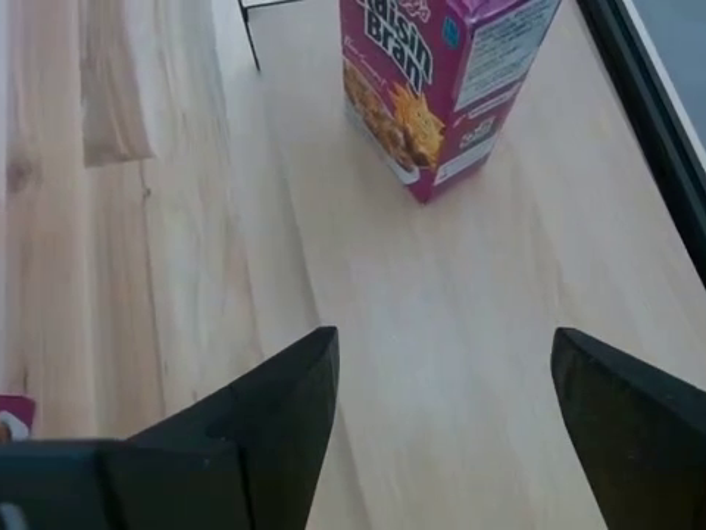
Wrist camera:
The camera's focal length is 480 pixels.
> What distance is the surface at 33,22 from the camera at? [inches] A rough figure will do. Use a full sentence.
From the viewpoint of this photo, the surface at 33,22 is 13 in away.
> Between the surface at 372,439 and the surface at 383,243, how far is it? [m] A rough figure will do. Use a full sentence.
The actual distance between the surface at 383,243 and the surface at 372,439 is close to 0.10 m.
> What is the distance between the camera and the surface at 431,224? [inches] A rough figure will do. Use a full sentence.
The distance between the lens and the surface at 431,224 is 10 in.
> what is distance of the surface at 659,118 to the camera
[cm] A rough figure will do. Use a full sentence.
In camera coordinates, the surface at 659,118 has a depth of 30 cm.
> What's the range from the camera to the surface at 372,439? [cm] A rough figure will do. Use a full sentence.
The camera sees the surface at 372,439 at a depth of 22 cm.
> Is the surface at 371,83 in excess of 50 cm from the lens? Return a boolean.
False
